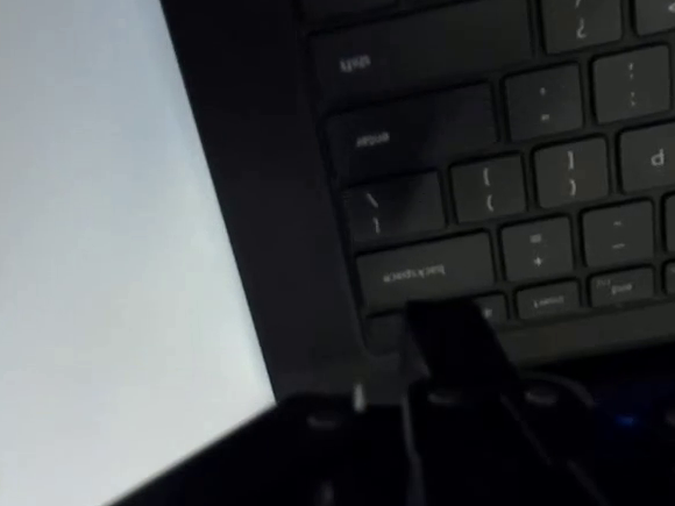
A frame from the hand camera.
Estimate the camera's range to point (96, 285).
21.0 centimetres or so.

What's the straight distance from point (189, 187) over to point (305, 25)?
About 4.7 centimetres apart.

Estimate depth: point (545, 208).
Roughly 20.1 centimetres.

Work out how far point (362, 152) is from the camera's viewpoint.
Its depth is about 19.1 centimetres.

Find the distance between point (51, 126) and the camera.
19.1 centimetres, roughly.

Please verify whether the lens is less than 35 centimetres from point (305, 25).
Yes.

